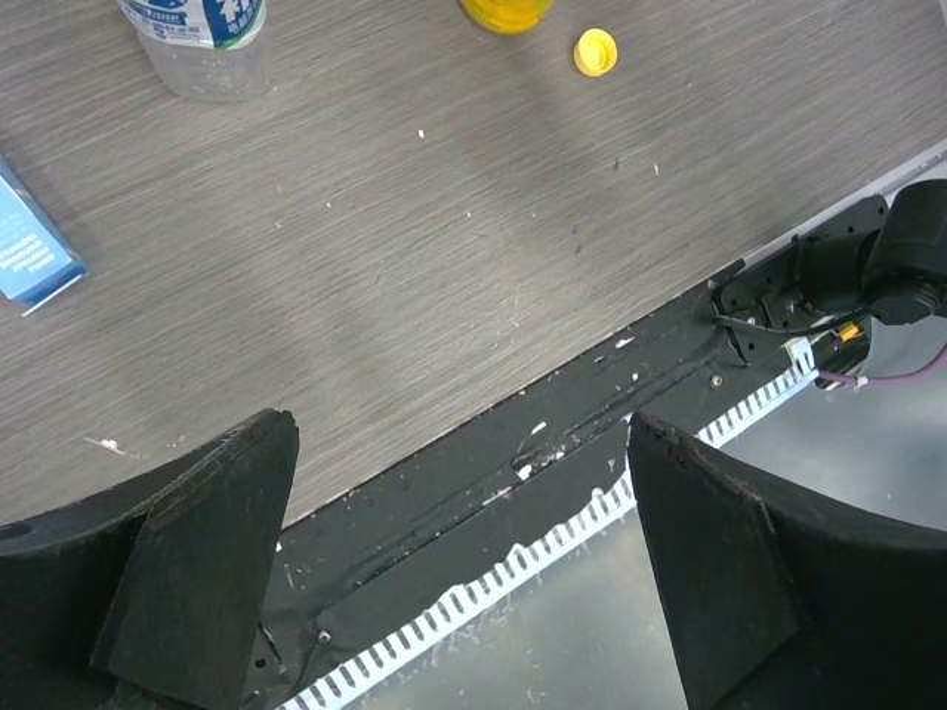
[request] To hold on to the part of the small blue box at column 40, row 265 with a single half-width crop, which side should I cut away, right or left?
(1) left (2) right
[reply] 2
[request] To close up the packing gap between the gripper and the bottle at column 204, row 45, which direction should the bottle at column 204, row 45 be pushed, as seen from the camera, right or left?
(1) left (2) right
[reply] 2
